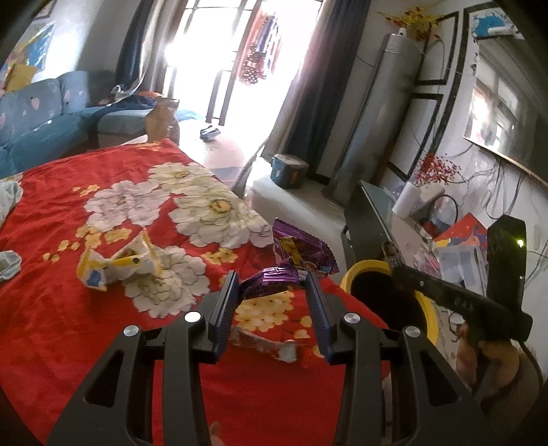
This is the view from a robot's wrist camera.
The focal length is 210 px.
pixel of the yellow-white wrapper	(116, 266)
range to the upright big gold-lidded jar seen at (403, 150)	Upright big gold-lidded jar not found
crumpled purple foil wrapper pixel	(271, 276)
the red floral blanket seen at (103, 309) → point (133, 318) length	0.04 meters
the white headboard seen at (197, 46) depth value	No white headboard in view
